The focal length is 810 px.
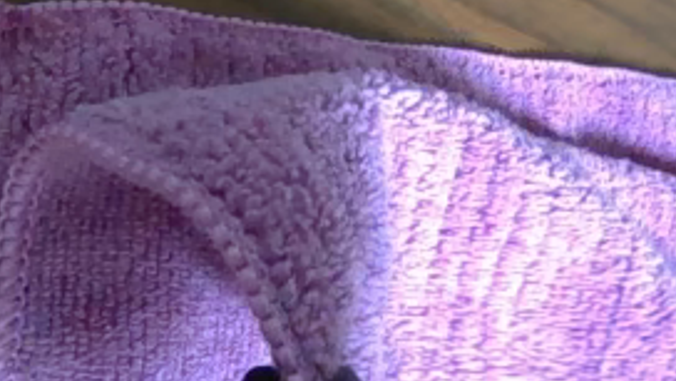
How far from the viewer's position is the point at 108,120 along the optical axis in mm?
117

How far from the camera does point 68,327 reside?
0.410 ft

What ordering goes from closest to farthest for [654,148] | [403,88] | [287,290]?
[287,290], [403,88], [654,148]

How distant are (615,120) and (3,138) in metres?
0.168

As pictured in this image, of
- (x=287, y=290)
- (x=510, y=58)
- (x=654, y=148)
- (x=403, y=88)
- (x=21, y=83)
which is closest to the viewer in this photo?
(x=287, y=290)

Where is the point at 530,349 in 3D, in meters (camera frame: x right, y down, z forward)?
(0.042, 0.034, 0.183)

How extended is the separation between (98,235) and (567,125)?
5.25 inches

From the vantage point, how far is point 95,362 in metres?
0.128

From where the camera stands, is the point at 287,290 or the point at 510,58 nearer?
the point at 287,290

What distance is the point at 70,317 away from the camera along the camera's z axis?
125 millimetres

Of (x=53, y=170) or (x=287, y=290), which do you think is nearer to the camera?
(x=287, y=290)

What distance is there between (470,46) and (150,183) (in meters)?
0.106

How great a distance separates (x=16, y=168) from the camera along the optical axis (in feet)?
0.390

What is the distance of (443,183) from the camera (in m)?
0.164

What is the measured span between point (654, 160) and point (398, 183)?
11.7 cm

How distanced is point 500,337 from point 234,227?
3.60 inches

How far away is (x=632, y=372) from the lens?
196 millimetres

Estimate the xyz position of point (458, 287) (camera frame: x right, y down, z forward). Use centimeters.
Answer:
(2.4, 2.0, 17.1)

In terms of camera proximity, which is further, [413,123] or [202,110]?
[413,123]

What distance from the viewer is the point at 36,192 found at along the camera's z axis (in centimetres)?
11.9

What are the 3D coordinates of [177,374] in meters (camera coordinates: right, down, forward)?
(-0.027, 0.031, 0.137)

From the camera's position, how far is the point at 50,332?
0.123 m
